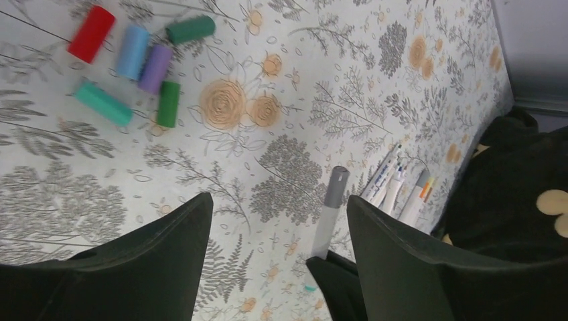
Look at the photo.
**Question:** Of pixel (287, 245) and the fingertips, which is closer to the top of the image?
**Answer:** The fingertips.

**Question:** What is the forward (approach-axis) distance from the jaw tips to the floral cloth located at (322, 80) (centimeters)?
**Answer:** Around 17 centimeters.

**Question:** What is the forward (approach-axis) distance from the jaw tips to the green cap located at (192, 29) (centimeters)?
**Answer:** Around 11 centimeters.

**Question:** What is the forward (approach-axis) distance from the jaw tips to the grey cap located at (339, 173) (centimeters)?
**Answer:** Around 4 centimeters.

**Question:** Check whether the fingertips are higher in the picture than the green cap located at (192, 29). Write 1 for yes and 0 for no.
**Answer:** 0.

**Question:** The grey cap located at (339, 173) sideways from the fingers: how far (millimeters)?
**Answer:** Right 40 millimeters.

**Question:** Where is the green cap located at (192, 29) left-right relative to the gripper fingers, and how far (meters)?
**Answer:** Left 0.06 meters.

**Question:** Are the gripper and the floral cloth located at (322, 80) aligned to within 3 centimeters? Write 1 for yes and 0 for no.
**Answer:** 0

